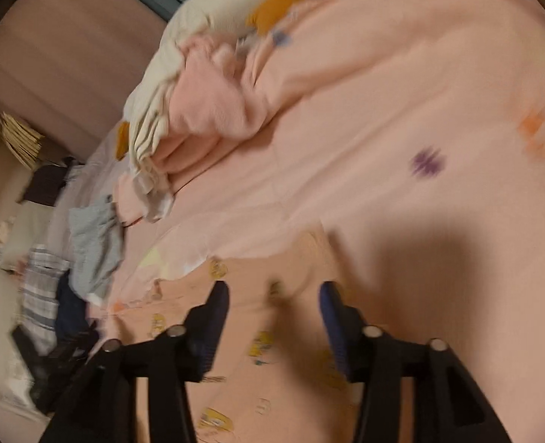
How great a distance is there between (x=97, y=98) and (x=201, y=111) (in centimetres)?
124.9

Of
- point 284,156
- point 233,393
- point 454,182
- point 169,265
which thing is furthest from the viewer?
point 169,265

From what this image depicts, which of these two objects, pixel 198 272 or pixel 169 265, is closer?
pixel 198 272

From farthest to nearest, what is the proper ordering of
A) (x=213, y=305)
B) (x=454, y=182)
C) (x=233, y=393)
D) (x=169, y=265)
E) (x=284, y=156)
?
(x=169, y=265), (x=284, y=156), (x=233, y=393), (x=454, y=182), (x=213, y=305)

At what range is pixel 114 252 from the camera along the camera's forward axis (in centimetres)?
42.1

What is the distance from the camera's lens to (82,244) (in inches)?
17.97

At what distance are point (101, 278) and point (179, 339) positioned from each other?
49.6cm

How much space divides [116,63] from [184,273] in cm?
119.6

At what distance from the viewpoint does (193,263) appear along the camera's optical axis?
24.9 cm

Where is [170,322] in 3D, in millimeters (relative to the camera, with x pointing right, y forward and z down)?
(-121, 236, 118)

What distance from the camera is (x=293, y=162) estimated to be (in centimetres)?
21.8

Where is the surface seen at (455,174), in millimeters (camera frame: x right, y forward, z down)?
(128, 123, -35)

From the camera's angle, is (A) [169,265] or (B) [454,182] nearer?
(B) [454,182]

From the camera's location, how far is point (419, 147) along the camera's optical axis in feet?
0.48

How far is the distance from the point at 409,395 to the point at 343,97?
0.27m

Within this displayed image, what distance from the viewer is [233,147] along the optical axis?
11.37 inches

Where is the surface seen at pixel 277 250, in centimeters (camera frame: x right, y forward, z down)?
(0.4, 18.8, 2.3)

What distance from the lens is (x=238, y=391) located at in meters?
0.15

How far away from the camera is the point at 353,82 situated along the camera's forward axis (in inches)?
8.63

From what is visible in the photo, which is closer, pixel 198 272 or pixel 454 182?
pixel 454 182

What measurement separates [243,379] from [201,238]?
6.24 inches

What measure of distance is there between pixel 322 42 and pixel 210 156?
0.21 meters

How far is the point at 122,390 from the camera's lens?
48mm
